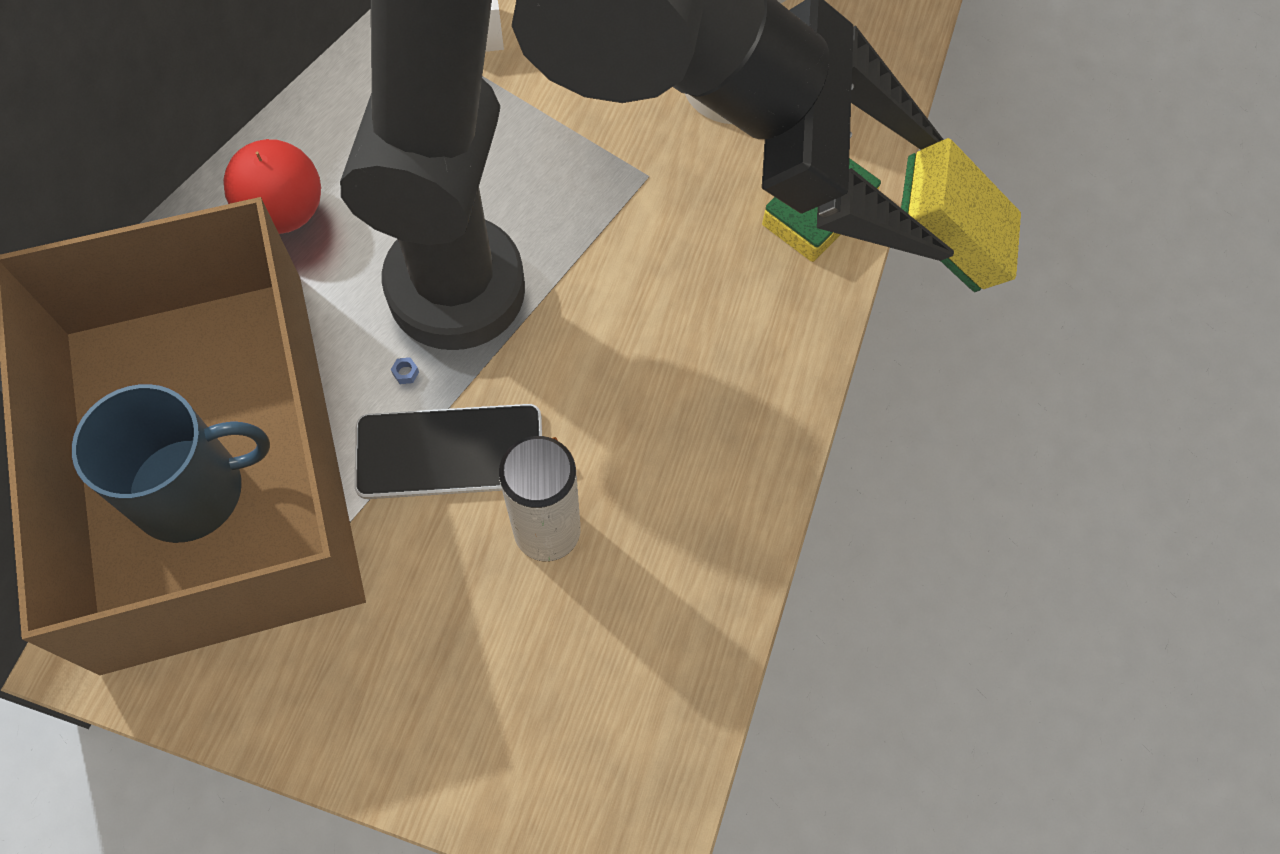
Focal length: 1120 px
Which is nearer to the camera, would you say: the can at column 541, row 497 or the nut at column 402, row 364? The can
Is the phone at column 438, row 449 nearer than 500 millimetres to the camera or not? (Y/N) N
how far is it the can at column 541, row 497 to the surface at column 364, row 193
No need to be exact. Don't use digits. Two hundred forty-one millimetres
Estimate the distance between the camera and the surface at column 446, row 353. No need to be exact. Don't use digits. Nine hundred forty-five millimetres
